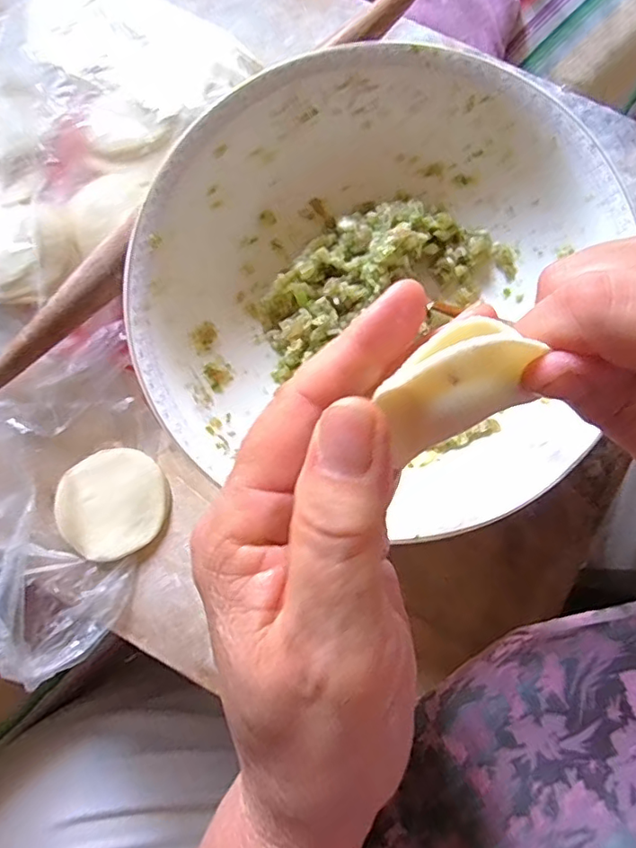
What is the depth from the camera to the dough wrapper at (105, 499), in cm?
29.6
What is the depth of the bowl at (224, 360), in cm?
27.4
